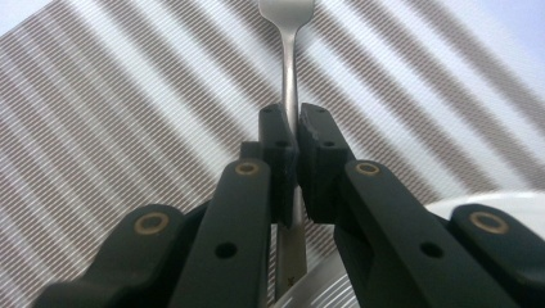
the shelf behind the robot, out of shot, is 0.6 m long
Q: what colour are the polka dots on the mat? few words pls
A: No dots, it's striped
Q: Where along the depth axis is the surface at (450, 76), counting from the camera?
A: 130 millimetres
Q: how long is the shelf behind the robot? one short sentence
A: The shelf is 0.6 m long.
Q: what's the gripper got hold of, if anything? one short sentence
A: It's gripping a metal utensil that looks like a fork.
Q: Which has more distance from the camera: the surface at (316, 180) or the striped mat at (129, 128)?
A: the striped mat at (129, 128)
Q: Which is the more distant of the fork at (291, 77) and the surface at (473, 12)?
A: the surface at (473, 12)
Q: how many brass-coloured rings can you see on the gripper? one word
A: Four
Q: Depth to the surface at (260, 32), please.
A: 132 millimetres
